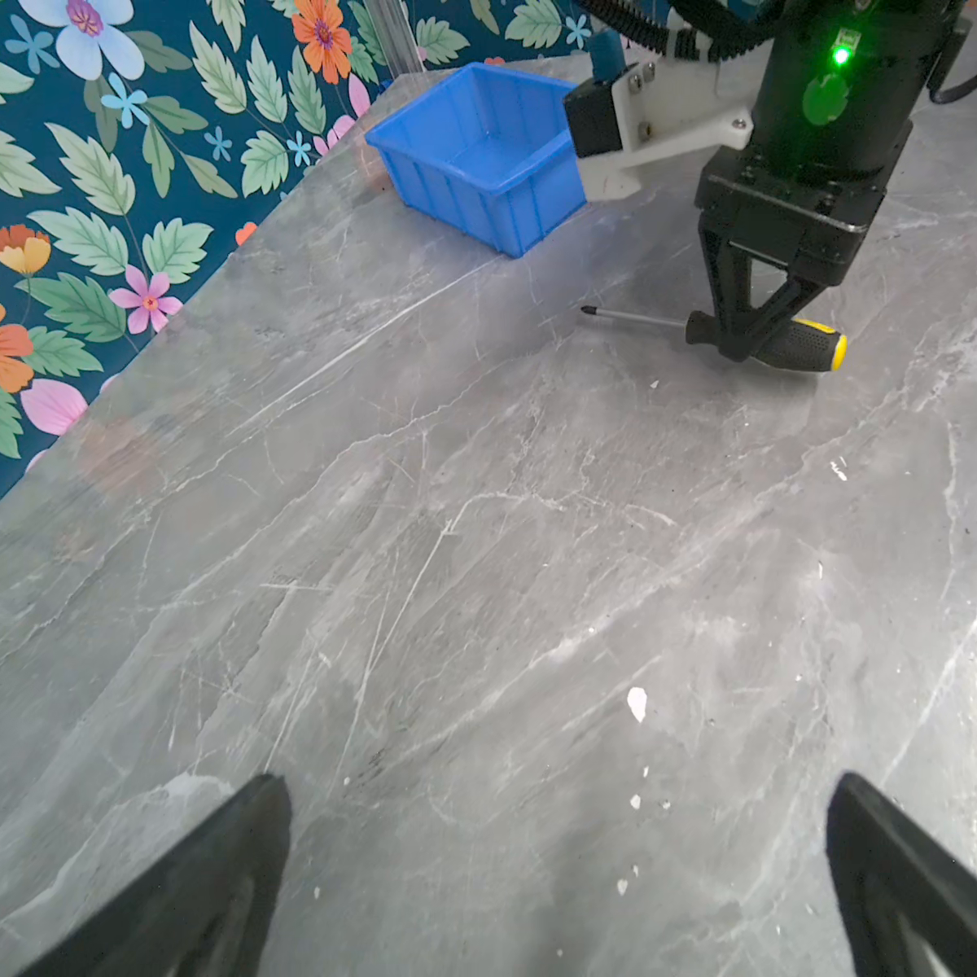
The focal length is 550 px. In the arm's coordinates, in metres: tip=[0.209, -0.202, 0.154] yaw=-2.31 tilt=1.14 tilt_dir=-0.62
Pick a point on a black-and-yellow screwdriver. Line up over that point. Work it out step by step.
Black-and-yellow screwdriver: pixel (806, 348)
Going straight down, the gripper lands at: (662, 876)
Offset right in the image ~ 0.105 m
Offset up in the image ~ 0.214 m
Image right, in the arm's axes = (cos(yaw), sin(yaw)) = (cos(-2.31), sin(-2.31)) = (-0.674, -0.739)
Image up, in the arm's axes = (-sin(yaw), cos(yaw)) = (0.739, -0.674)
Move = offset right * image right + offset up * image up = 0.105 * (-0.674, -0.739) + 0.214 * (0.739, -0.674) = (0.087, -0.222) m
Goal = tip + move = (0.209, -0.202) + (0.087, -0.222) = (0.296, -0.424) m
Length of the move = sqrt(0.087**2 + (-0.222)**2) = 0.238 m
Lined up before moving (within 0.02 m)? 0.238 >= 0.02, so no
